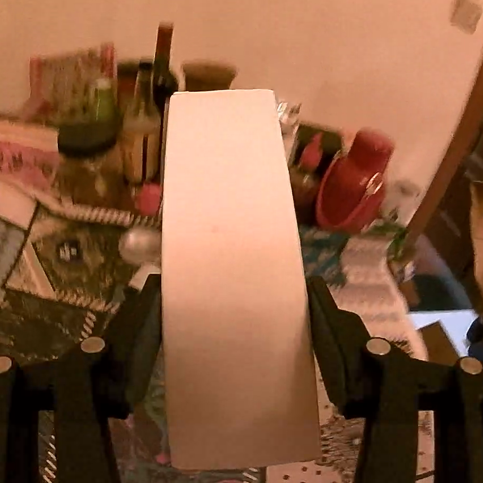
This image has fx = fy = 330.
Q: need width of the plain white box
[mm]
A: 49 mm.
